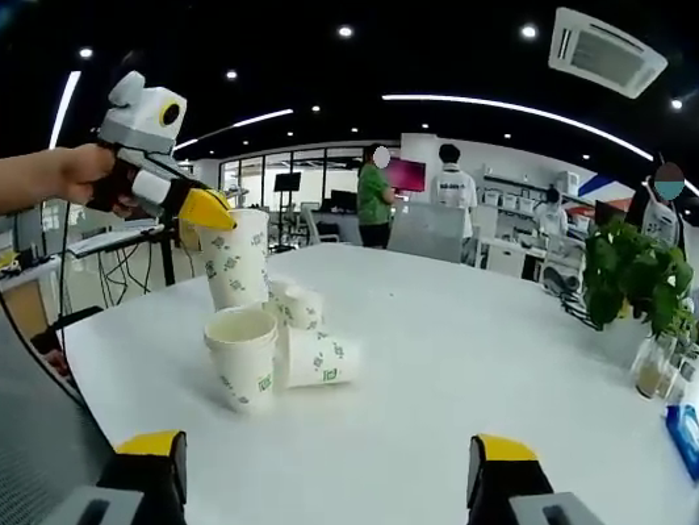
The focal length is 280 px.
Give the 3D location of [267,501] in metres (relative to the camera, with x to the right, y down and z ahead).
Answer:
(-0.058, 0.174, 0.141)

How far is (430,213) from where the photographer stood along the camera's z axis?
5.488ft

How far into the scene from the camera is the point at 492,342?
1.445 ft

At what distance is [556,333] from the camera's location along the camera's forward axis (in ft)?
1.633

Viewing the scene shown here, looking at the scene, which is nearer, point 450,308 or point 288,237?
point 450,308

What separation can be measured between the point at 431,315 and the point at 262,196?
509.5 centimetres

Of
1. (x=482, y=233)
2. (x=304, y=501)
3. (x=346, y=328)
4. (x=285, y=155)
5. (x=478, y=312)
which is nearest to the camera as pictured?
(x=304, y=501)

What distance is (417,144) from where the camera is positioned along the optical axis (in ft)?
14.775

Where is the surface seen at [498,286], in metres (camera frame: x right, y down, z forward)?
(0.514, 0.064, 0.856)

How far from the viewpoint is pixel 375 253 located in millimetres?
1181

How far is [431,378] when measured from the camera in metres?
0.330

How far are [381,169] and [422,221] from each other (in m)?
0.798

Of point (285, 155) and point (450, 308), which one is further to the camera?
point (285, 155)

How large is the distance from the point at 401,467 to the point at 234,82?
4307 millimetres

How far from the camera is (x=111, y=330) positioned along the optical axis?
350mm

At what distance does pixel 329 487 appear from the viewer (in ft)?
0.538

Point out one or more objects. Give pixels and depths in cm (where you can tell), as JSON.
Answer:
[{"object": "upright cup", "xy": [243, 357], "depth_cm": 21.7}, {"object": "potted plant", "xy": [633, 275]}, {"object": "blue packet", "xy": [690, 440]}, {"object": "white table", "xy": [469, 348], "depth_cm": 41.6}]

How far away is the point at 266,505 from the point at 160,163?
315mm
